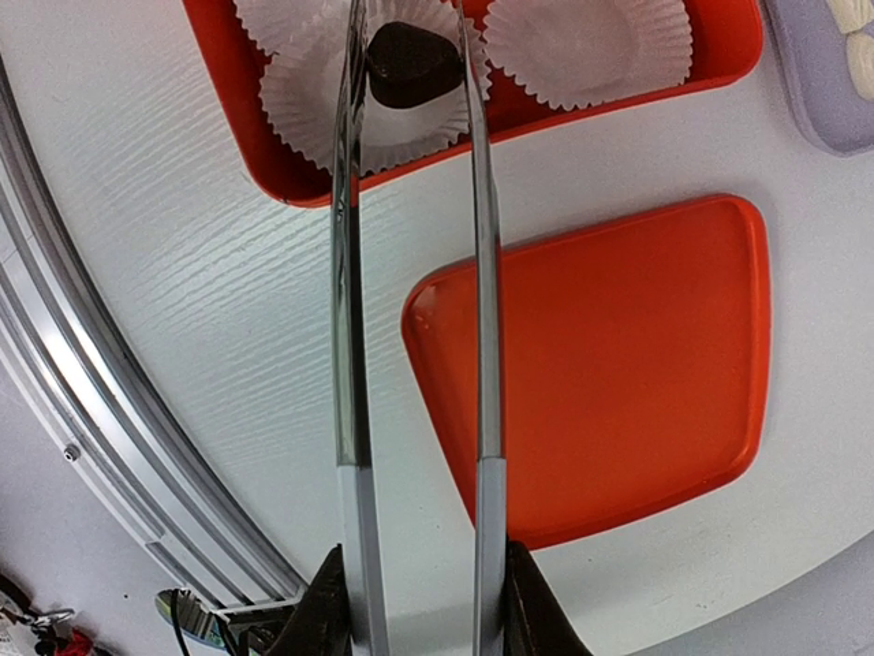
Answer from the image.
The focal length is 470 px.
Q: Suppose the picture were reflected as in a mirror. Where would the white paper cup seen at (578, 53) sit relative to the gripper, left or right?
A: Left.
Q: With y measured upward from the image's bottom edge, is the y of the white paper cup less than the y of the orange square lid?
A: No.
